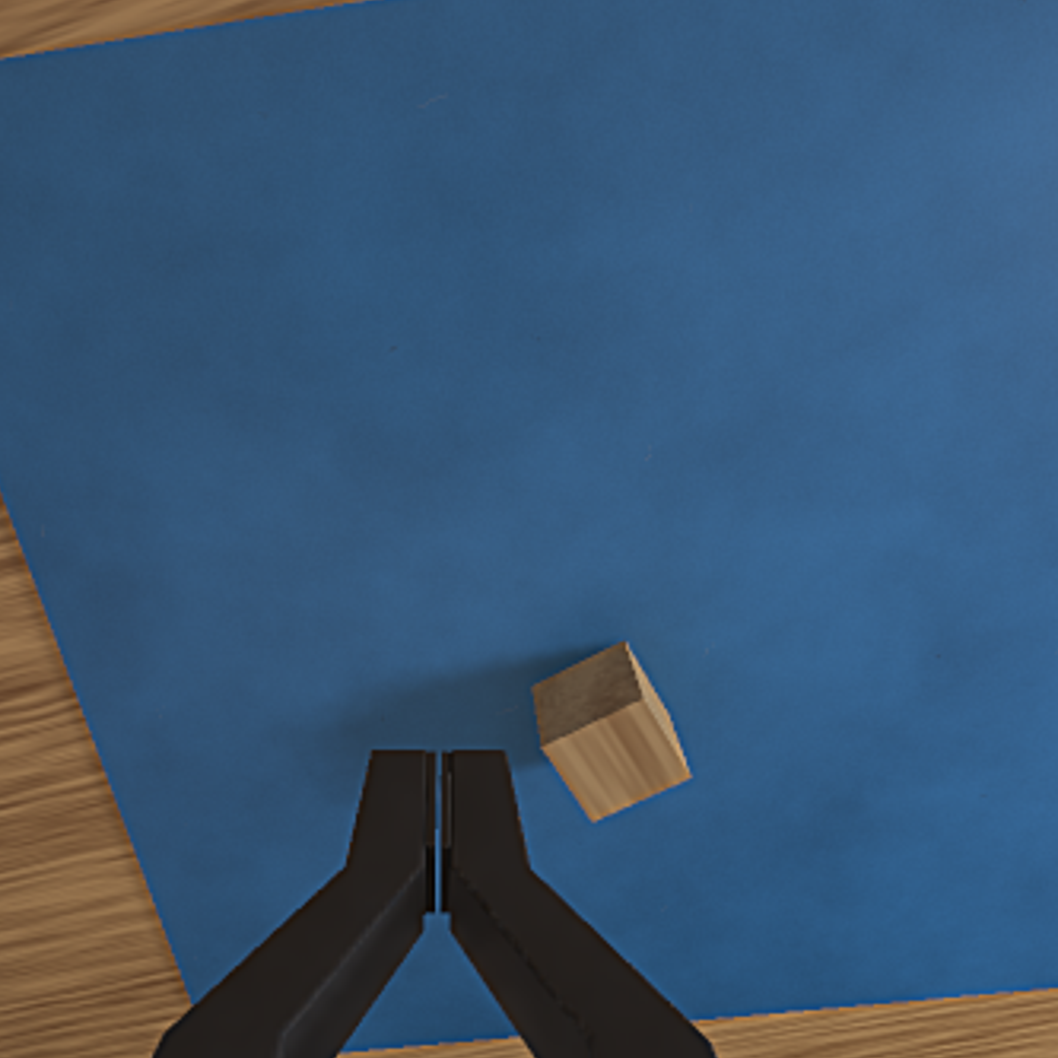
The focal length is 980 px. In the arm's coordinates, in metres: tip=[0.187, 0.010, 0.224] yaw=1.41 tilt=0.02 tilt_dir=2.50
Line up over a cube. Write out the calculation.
Cube: pixel (608, 732)
Going straight down, the gripper lands at: (437, 472)
Gap right in the picture ~ 0.052 m
Gap up in the picture ~ -0.070 m
Picture right, in the arm's axes = (cos(yaw), sin(yaw)) = (cos(1.41), sin(1.41)) = (0.160, 0.987)
Picture up, in the arm's axes = (-sin(yaw), cos(yaw)) = (-0.987, 0.160)
Move = gap right * picture right + gap up * picture up = 0.052 * (0.160, 0.987) + (-0.070) * (-0.987, 0.160) = (0.077, 0.040) m
New position = tip + move = (0.187, 0.010) + (0.077, 0.040) = (0.264, 0.050) m
Length of the move = sqrt(0.077**2 + 0.040**2) = 0.087 m
Already lined up (within 0.02 m)? 0.087 >= 0.02, so no
